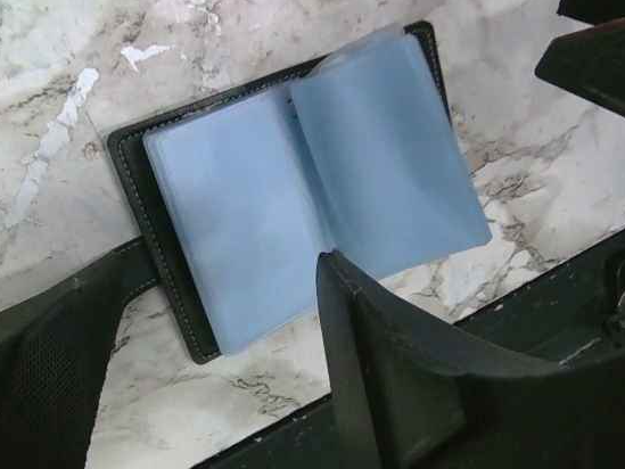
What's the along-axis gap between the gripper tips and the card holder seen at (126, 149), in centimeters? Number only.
5.0
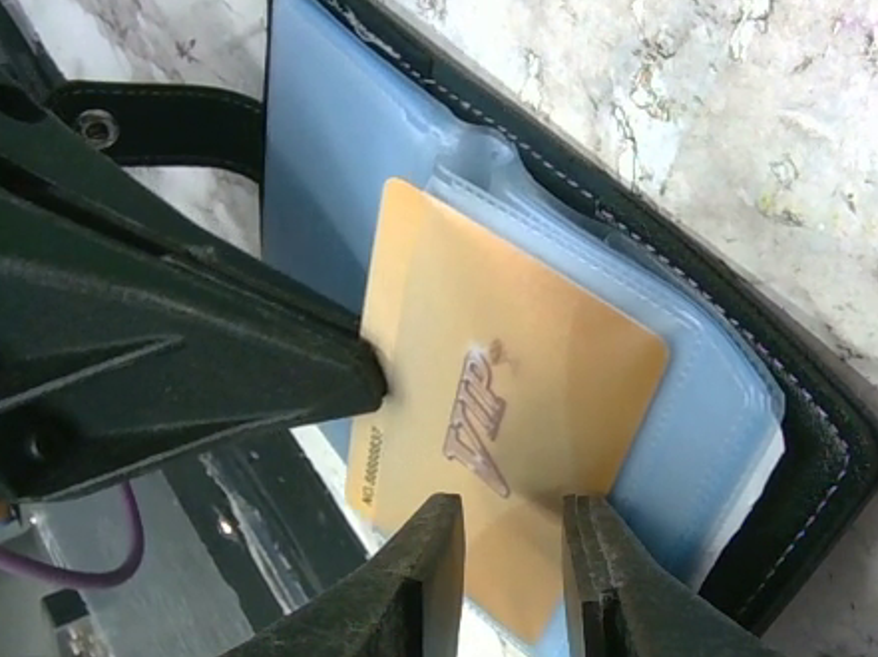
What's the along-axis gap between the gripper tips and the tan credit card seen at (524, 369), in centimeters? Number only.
1.3
